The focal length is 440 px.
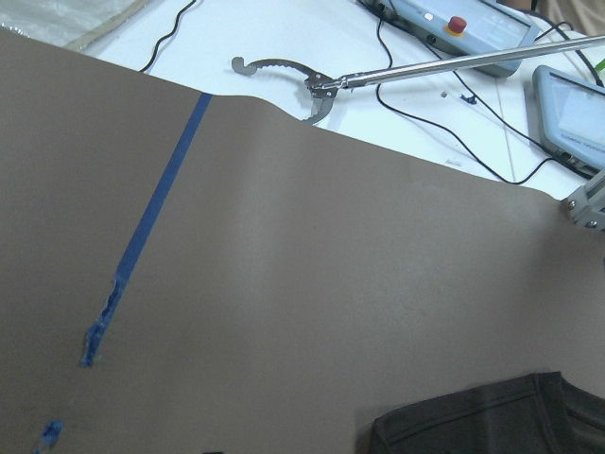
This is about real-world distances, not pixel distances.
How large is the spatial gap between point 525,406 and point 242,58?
546mm

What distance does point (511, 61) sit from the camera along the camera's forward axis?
734 millimetres

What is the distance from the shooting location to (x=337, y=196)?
0.376 meters

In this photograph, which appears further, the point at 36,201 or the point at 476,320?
the point at 476,320

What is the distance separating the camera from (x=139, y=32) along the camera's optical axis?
0.605 m

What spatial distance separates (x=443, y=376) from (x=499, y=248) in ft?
0.467

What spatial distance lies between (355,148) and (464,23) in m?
0.474

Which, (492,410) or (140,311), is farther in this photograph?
(492,410)

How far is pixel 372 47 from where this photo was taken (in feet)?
2.395

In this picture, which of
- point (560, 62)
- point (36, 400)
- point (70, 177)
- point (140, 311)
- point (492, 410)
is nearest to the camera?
point (36, 400)

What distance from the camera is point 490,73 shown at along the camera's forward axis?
755mm

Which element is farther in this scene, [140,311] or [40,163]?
[40,163]

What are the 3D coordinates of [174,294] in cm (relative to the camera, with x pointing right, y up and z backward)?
(-8.5, -4.3, -29.0)

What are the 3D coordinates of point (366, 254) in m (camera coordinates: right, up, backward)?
(0.050, -0.020, -0.348)

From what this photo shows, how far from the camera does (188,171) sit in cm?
35.1

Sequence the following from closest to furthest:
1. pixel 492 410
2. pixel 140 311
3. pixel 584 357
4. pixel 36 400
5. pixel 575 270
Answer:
1. pixel 36 400
2. pixel 140 311
3. pixel 492 410
4. pixel 584 357
5. pixel 575 270

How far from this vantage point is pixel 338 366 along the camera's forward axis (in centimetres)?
29.0

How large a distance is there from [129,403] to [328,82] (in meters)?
0.479

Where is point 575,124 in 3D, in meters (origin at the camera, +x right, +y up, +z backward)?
(0.428, 0.165, -0.689)

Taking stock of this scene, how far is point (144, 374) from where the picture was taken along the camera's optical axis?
10.14 inches

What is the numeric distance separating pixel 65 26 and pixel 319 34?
0.367 m

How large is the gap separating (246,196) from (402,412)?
0.193 metres

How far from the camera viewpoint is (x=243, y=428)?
0.254 metres
